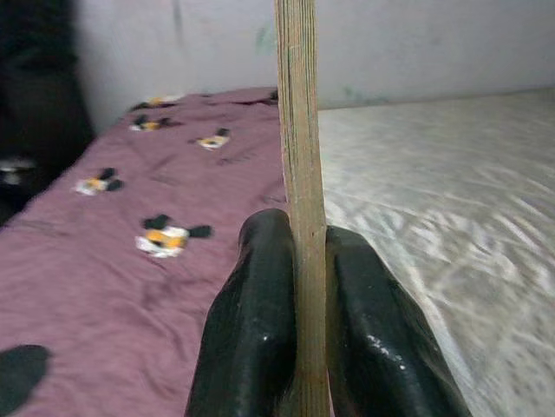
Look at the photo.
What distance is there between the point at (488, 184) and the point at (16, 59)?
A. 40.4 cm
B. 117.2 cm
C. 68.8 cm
B.
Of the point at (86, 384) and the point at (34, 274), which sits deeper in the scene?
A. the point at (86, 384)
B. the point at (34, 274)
B.
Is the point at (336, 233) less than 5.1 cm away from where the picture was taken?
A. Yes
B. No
B.
